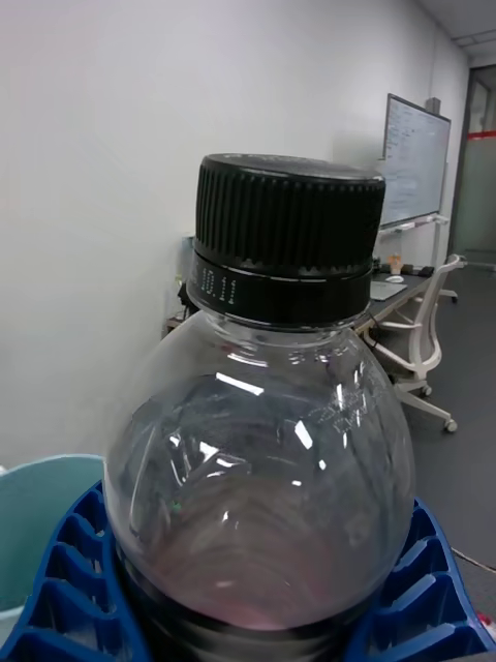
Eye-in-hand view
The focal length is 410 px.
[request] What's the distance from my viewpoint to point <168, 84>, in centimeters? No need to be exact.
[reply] 167 centimeters.
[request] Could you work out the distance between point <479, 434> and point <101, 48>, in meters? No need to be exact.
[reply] 2.44 meters.
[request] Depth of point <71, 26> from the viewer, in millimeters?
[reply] 1333 millimeters.
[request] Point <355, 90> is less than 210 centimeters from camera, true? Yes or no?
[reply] No.
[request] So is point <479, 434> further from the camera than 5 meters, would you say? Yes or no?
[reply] No.
